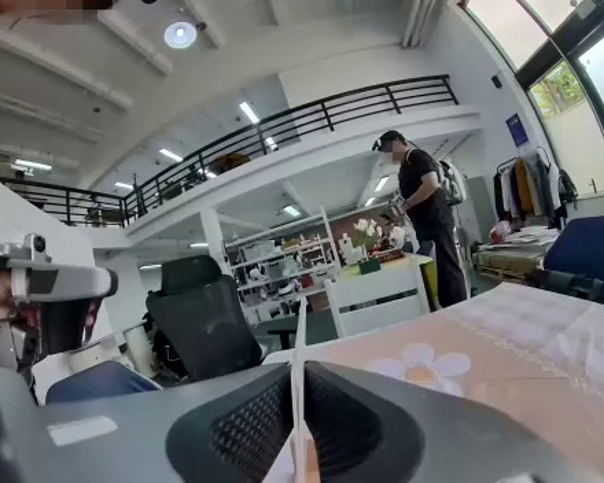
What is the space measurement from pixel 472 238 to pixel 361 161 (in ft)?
8.746

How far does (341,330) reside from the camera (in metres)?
0.745

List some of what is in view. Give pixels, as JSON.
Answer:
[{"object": "card", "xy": [301, 430]}]

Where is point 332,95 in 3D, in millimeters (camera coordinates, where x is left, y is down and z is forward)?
(-573, -2807, 3563)

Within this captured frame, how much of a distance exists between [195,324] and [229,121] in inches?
213.90

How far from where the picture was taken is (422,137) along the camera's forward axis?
300.8 centimetres

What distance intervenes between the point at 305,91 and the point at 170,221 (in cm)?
374.2

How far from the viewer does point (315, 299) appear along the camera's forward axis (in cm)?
379.2

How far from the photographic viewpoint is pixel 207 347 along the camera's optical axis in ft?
2.959

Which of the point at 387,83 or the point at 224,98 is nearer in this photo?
the point at 387,83

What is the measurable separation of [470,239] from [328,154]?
3209 millimetres

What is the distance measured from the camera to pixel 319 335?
2558mm

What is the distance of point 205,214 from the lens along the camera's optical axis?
3.711 m

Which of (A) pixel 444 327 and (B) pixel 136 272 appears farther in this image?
(B) pixel 136 272

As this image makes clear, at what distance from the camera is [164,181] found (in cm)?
412.7

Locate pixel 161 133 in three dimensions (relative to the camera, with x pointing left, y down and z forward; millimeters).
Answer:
(3414, -2705, 4292)

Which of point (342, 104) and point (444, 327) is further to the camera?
point (342, 104)

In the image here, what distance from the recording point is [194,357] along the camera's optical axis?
82.4 cm
